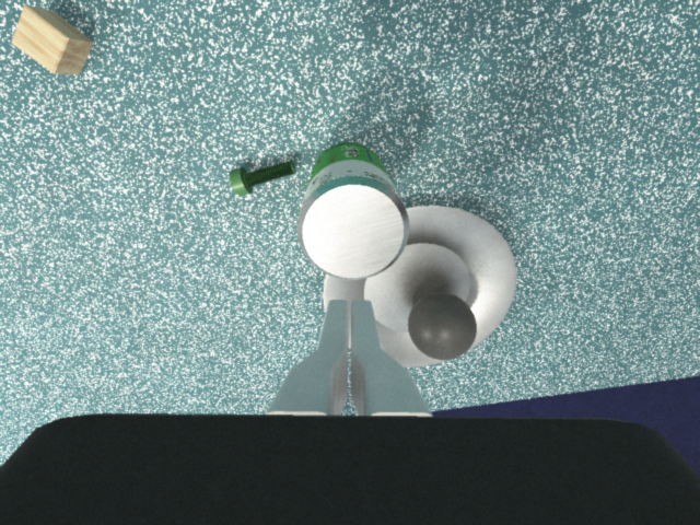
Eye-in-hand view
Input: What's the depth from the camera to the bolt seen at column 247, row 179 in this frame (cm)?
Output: 27.9 cm
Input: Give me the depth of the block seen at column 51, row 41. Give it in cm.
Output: 22.0 cm
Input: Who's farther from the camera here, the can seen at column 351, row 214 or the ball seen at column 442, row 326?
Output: The ball
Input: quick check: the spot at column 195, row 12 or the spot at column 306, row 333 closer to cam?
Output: The spot at column 195, row 12
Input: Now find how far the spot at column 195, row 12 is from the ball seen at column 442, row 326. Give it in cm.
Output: 31.3 cm
